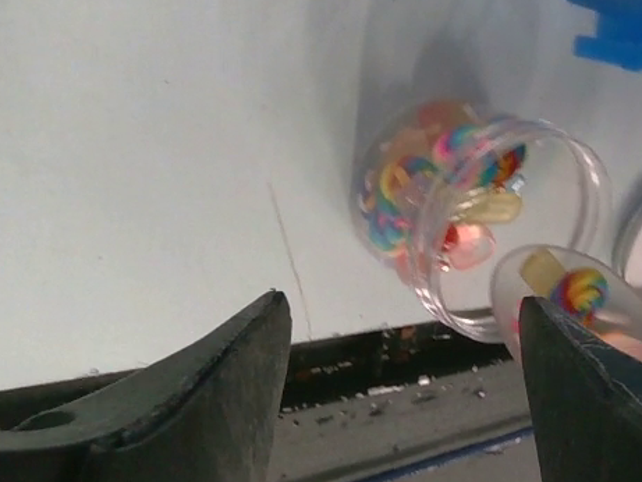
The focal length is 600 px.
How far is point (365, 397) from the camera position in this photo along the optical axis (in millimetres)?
294

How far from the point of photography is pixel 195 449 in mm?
91

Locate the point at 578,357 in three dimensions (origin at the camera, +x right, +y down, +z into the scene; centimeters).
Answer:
(4.2, 1.9, 9.4)

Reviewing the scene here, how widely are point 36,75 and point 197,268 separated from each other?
0.082 m

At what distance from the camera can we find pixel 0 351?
0.217 metres

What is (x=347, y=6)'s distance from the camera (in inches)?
8.34

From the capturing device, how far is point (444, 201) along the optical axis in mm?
197

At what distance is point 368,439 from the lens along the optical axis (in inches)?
12.05

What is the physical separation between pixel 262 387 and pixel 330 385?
0.167 meters

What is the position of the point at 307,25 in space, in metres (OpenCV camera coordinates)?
(-0.004, -0.075, 0.209)

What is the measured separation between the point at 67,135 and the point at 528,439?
0.308 metres

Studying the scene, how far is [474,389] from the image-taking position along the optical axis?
0.325 metres

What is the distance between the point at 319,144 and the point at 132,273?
0.268ft

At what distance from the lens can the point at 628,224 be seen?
32.2cm

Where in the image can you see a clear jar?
[554, 177]

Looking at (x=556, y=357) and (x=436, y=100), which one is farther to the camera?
(x=436, y=100)

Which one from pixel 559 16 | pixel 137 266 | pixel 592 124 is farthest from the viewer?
pixel 592 124

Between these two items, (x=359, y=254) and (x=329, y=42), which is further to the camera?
(x=359, y=254)
